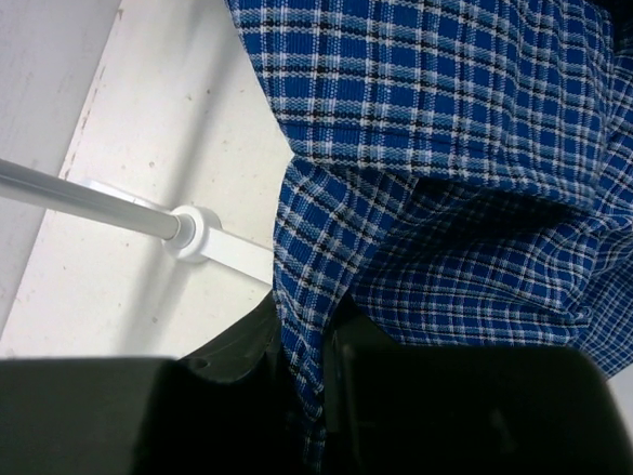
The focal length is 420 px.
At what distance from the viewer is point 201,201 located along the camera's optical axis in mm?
458

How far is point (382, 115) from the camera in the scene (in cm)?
7.3

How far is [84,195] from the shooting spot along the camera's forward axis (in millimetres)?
319

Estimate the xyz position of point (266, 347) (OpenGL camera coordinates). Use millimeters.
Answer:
(-10, -22, -83)

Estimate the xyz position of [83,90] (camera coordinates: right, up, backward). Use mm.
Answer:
(-316, 200, -567)

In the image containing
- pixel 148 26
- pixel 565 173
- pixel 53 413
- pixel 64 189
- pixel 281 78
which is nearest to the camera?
pixel 53 413

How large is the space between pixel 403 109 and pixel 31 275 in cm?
63.1

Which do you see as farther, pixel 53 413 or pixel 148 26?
pixel 148 26

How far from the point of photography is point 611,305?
9.32 inches

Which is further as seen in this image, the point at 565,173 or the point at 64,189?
the point at 64,189

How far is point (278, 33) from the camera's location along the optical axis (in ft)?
0.231

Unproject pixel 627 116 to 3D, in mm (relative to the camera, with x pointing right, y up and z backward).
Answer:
(84, 33, -110)

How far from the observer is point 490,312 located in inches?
4.58

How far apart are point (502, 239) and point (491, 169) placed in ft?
0.146

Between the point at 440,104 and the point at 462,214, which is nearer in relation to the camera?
the point at 440,104

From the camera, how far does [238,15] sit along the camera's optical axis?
71 mm

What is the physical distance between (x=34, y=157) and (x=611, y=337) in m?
0.636

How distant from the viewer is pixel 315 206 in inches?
3.15

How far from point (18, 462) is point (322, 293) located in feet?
0.195

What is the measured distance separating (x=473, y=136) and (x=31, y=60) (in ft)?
1.978

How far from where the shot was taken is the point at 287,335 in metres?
0.091

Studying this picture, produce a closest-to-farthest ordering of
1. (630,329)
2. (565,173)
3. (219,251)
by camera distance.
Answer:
(565,173), (630,329), (219,251)

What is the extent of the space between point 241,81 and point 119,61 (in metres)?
0.211
